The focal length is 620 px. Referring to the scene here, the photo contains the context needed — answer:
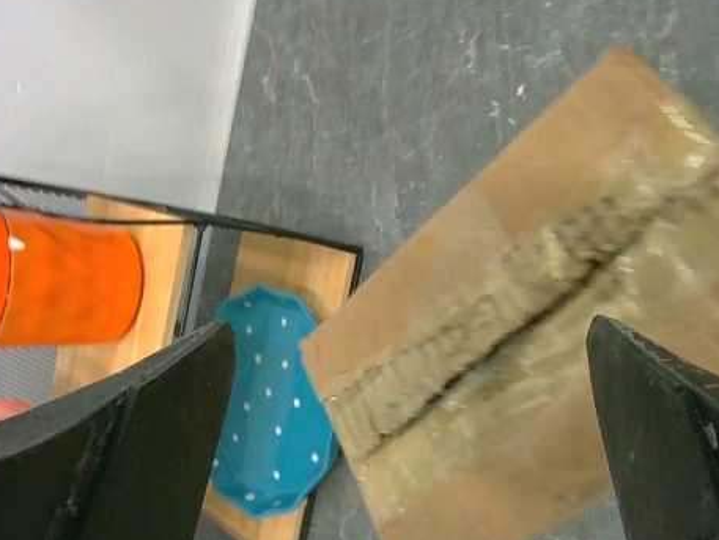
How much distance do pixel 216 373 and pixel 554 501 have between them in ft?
0.33

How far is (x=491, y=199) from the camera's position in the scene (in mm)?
198

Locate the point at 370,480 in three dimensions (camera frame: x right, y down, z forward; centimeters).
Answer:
(0.4, 7.3, 21.4)

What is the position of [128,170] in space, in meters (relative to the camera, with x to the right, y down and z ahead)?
(-0.233, -0.101, 0.645)

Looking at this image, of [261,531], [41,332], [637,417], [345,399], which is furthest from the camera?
[261,531]

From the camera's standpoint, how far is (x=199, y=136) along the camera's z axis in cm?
69.0

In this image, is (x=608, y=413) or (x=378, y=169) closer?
(x=608, y=413)

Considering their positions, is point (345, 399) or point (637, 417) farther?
point (345, 399)

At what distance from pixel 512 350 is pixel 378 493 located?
7.0cm

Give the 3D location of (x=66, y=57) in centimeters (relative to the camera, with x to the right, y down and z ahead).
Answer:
(-26.8, -19.6, 58.6)

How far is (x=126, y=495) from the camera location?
0.10 meters

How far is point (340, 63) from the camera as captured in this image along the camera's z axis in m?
0.58

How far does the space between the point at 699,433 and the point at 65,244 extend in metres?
0.39

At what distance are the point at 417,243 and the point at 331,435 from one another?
0.31 metres

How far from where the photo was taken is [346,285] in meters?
0.53

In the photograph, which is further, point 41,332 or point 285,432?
point 285,432

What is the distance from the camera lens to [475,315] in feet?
0.64

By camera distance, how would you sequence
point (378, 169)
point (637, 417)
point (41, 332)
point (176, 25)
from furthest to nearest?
1. point (176, 25)
2. point (378, 169)
3. point (41, 332)
4. point (637, 417)

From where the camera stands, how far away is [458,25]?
0.49 meters

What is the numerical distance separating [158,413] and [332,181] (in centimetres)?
46.8

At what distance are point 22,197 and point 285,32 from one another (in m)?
0.30

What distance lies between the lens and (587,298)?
17.2 centimetres

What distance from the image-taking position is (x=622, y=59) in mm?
175
